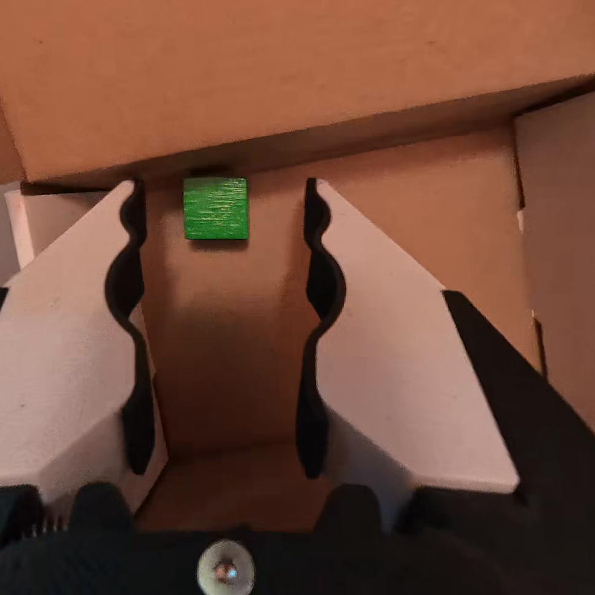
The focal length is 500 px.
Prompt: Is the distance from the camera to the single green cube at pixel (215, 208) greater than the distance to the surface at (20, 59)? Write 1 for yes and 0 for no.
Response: 1

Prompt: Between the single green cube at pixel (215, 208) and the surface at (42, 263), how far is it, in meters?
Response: 0.067 m

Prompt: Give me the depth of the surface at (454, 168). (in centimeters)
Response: 17.6 cm

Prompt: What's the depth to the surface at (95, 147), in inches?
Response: 4.4 in

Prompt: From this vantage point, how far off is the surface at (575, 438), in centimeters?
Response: 7.7 cm

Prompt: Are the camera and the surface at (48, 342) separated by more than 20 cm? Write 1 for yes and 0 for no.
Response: 0

